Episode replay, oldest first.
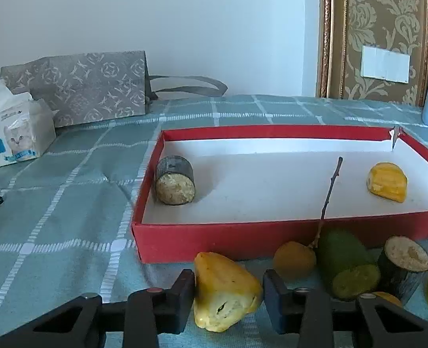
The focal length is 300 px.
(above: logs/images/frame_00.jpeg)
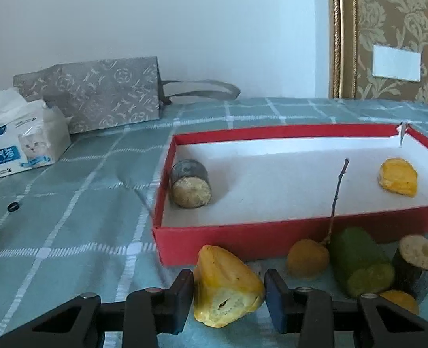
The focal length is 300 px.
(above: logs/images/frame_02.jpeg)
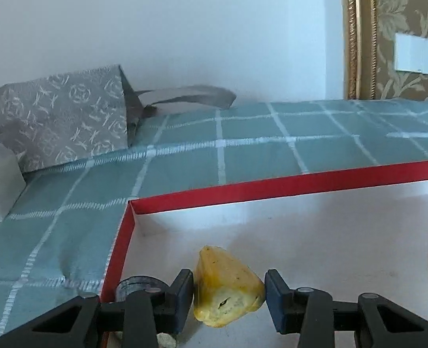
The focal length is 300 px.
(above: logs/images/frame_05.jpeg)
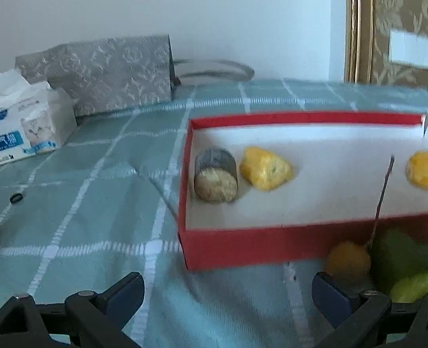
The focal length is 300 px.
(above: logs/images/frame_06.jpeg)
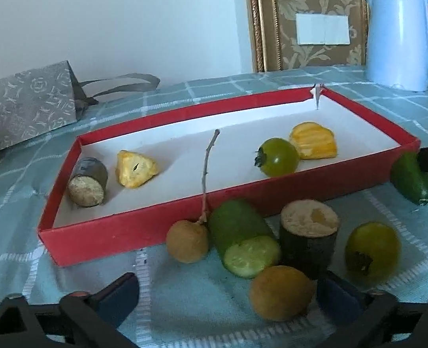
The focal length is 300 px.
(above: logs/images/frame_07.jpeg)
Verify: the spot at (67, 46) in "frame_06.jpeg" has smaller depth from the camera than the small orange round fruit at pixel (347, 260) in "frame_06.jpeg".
nope
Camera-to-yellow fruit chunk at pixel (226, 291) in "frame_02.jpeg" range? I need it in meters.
0.123m or so.
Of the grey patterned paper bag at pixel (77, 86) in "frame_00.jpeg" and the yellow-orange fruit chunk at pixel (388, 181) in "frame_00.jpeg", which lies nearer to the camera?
That would be the yellow-orange fruit chunk.
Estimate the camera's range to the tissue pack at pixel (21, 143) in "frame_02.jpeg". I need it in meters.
The depth is 0.371m.
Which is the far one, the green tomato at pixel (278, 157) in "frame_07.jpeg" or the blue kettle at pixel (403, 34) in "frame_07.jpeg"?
The blue kettle is farther.
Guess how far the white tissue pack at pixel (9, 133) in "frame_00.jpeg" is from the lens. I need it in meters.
0.352m from the camera.
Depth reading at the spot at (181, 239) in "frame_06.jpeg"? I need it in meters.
Somewhere near 0.166m.
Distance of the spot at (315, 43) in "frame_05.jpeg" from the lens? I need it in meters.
About 0.628m.
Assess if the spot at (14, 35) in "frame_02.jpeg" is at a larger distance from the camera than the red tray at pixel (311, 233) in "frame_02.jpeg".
yep
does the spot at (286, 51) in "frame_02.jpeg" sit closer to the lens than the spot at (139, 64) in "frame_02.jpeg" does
nope
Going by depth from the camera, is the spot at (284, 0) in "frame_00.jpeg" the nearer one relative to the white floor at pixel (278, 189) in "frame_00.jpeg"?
nope
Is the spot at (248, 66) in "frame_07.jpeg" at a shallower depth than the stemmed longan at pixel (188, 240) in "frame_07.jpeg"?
nope
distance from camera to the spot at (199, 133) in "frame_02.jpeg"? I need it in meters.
Its depth is about 0.354m.
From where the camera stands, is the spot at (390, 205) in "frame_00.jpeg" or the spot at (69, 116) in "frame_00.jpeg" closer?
Going with the spot at (390, 205) in "frame_00.jpeg".
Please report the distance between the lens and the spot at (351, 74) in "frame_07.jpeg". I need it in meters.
It's about 0.607m away.
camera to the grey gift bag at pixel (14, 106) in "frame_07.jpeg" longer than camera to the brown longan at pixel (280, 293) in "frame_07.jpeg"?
yep
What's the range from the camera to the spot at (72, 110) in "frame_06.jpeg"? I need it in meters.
Roughly 0.432m.
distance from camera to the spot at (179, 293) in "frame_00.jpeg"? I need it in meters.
Approximately 0.106m.
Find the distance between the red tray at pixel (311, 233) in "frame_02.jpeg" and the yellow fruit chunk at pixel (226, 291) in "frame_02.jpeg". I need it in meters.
I get 0.085m.
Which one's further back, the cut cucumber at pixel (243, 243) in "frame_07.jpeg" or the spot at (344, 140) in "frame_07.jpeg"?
The spot at (344, 140) in "frame_07.jpeg" is more distant.
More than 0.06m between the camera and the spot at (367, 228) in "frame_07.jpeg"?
yep
